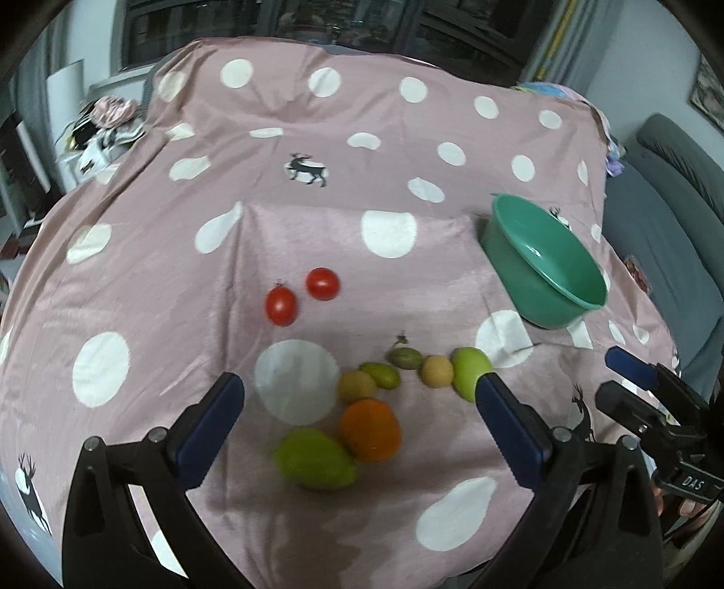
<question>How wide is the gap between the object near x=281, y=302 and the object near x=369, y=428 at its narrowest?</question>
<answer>About 0.085 metres</answer>
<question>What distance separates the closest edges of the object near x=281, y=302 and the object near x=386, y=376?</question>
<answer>About 0.065 metres</answer>
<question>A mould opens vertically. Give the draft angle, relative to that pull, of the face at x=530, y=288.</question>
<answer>About 11°</answer>
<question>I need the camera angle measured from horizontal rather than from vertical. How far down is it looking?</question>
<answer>About 50°</answer>
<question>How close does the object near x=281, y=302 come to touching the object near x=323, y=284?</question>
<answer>About 0.022 metres</answer>
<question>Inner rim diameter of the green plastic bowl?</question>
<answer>About 0.198 metres</answer>
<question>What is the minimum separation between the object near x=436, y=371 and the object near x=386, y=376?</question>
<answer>About 0.021 metres</answer>
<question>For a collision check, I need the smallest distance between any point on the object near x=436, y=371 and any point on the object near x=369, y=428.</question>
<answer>About 0.055 metres</answer>
